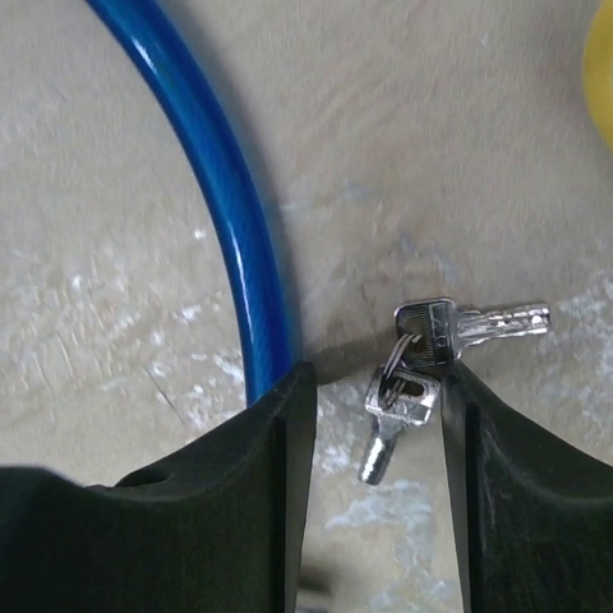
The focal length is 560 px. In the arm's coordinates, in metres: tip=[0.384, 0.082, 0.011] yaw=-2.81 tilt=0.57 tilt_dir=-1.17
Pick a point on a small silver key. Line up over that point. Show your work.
Small silver key: pixel (451, 328)
Spot straight below the gripper: (378, 372)
Offset right in the image ≈ 0.019 m
Offset up in the image ≈ 0.012 m
Image right, in the arm's axes = (cos(yaw), sin(yaw)) = (cos(-2.81), sin(-2.81)) = (-0.946, -0.326)
Image up, in the arm's axes = (-sin(yaw), cos(yaw)) = (0.326, -0.946)
Move = offset right × image right + offset up × image up = 0.019 × (-0.946, -0.326) + 0.012 × (0.326, -0.946) = (-0.014, -0.018) m
New position = tip + move = (0.384, 0.082) + (-0.014, -0.018) = (0.370, 0.064) m
Length of the move = √((-0.014)² + (-0.018)²) = 0.023 m
Already lined up (within 0.02 m)? 0.023 ≥ 0.02, so no
